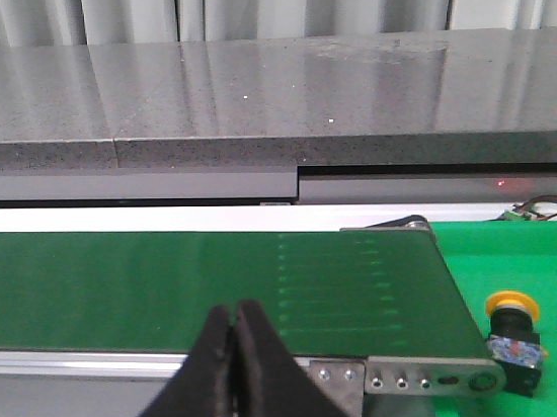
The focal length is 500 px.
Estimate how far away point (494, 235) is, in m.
0.497
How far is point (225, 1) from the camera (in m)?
1.128
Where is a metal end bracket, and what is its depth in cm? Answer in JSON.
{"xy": [425, 377], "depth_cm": 30.3}
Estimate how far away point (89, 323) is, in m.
0.348
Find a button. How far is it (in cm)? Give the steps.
Position in the image: (510, 336)
Endpoints: (507, 290), (524, 395)
Apparent span = sqrt((524 - 507)^2 + (395 - 290)^2) = 106 px
True span ≈ 8.2 cm
Depth = focal length * true span / apparent span = 500 * 8.2 / 106 = 38.7 cm
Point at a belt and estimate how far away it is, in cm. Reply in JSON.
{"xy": [161, 287], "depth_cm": 38.0}
